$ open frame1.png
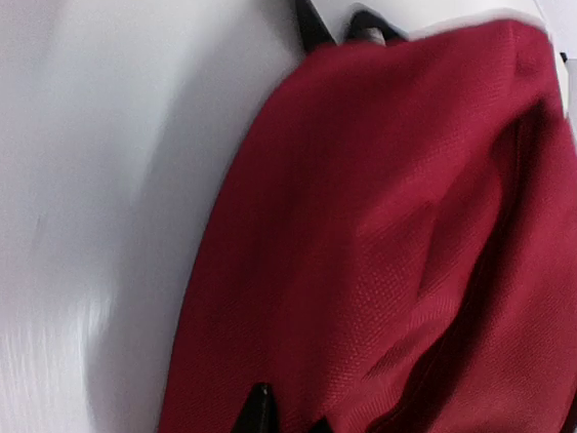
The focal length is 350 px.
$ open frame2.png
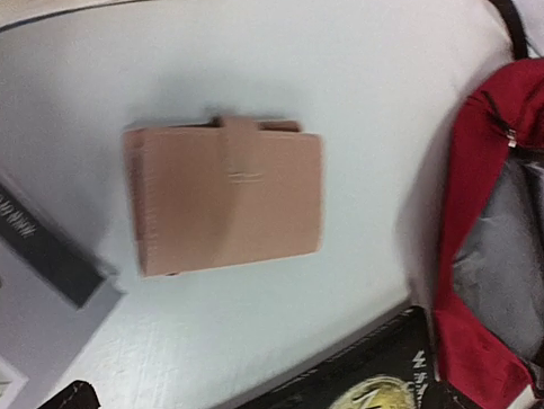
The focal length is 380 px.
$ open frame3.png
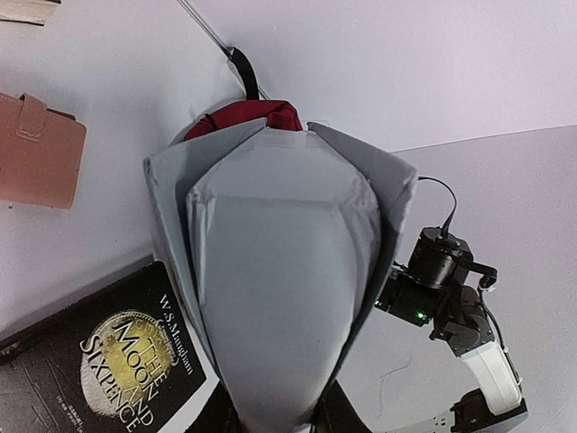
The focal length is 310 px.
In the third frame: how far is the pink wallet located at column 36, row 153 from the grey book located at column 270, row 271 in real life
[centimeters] 22 cm.
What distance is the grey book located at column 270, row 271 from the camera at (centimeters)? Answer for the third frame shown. 6 cm.
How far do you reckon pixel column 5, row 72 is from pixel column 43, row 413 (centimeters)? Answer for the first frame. 14 cm.
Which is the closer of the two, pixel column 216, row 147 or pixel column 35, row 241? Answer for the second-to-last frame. Pixel column 35, row 241.
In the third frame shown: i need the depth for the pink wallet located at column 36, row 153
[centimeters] 18 cm.
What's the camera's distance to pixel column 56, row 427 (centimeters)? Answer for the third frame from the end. 11 cm.
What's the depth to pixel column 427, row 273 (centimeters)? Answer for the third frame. 32 cm.
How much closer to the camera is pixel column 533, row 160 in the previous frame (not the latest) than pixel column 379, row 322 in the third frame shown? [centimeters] 46 cm.
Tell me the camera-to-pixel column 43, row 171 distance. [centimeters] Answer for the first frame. 10 cm.
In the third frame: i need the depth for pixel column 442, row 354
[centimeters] 65 cm.
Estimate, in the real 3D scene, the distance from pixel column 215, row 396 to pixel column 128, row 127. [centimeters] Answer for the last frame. 30 cm.
